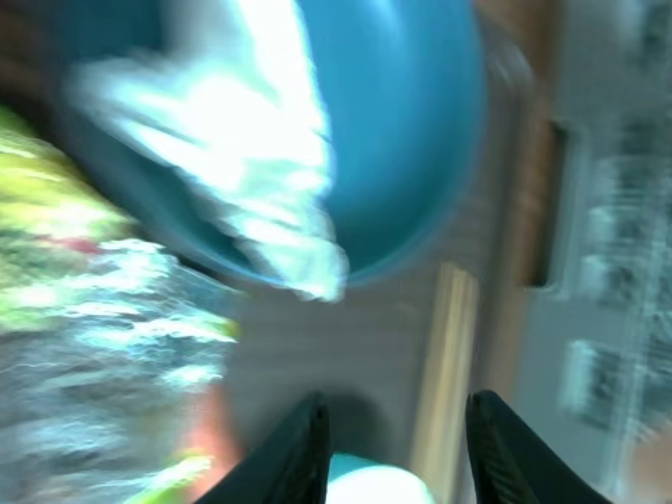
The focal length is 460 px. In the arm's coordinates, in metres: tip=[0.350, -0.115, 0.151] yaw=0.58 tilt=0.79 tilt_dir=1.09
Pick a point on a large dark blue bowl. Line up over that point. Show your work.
Large dark blue bowl: pixel (398, 55)
Spot straight below the gripper: (187, 304)
Offset right in the picture ~ 0.123 m
Offset up in the picture ~ 0.132 m
Picture right, in the arm's axes = (cos(yaw), sin(yaw)) = (cos(0.58), sin(0.58)) = (0.836, 0.548)
Picture up, in the arm's axes = (-sin(yaw), cos(yaw)) = (-0.548, 0.836)
Move = offset right * picture right + offset up * picture up = 0.123 * (0.836, 0.548) + 0.132 * (-0.548, 0.836) = (0.030, 0.178) m
New position = tip + move = (0.350, -0.115) + (0.030, 0.178) = (0.380, 0.063) m
Distance to move = sqrt(0.030**2 + 0.178**2) = 0.181 m
Lined up before moving (within 0.02 m)? 0.181 >= 0.02, so no
